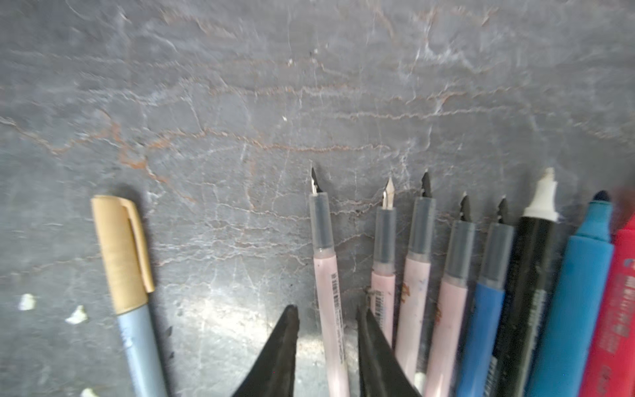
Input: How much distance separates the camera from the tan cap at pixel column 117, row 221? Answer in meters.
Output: 0.116 m
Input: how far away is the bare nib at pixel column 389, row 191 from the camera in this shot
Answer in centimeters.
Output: 11.9 cm
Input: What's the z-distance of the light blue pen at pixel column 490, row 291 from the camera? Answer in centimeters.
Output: 11.2 cm
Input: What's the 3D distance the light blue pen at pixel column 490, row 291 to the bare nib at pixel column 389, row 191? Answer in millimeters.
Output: 68 mm
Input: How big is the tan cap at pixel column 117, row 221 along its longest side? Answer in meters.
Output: 0.055 m
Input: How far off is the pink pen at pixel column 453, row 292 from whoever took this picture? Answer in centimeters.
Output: 11.3 cm
